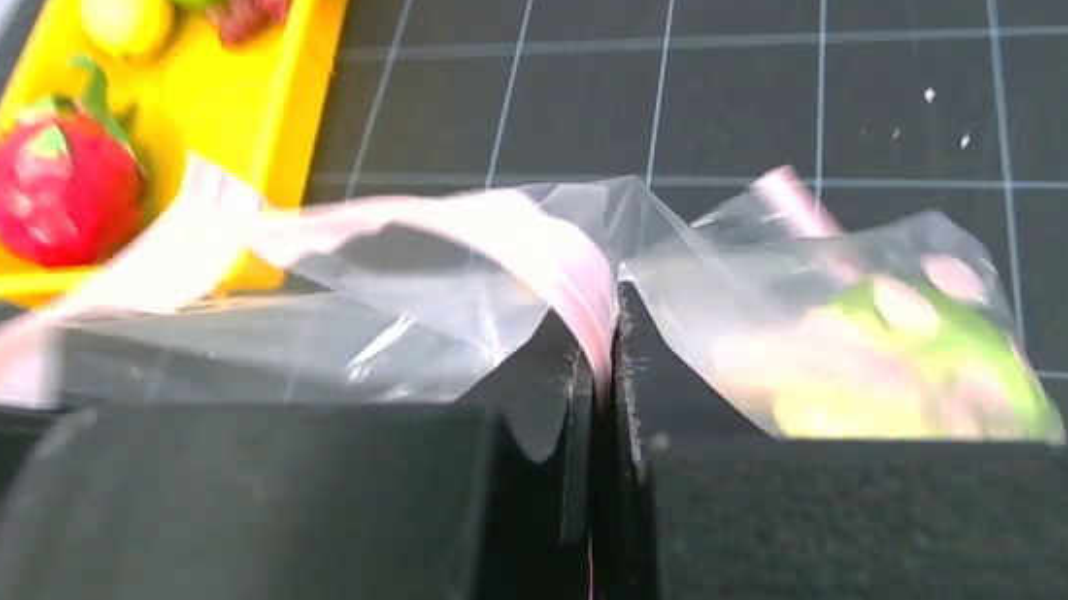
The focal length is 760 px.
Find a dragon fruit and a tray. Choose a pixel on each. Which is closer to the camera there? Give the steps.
Dragon fruit: pixel (63, 167), depth: about 48.7 cm
Tray: pixel (241, 105), depth: about 58.8 cm
Compare the depths: 48.7 < 58.8
Answer: dragon fruit
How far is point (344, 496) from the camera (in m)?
0.032
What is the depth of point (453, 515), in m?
0.034
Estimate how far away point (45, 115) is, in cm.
50.4
